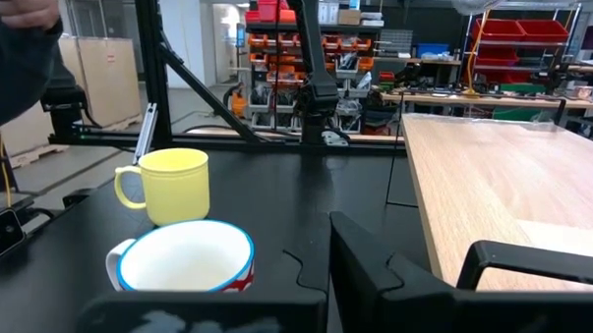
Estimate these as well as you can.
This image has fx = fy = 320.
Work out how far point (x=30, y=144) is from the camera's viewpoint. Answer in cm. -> Approximately 284.8 centimeters
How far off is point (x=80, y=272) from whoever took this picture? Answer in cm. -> Approximately 34.7 centimeters
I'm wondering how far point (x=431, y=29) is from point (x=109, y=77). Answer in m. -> Approximately 3.736 meters
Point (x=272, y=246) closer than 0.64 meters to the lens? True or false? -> True
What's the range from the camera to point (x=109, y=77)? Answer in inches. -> Approximately 138.1 inches
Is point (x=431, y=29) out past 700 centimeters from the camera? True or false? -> False
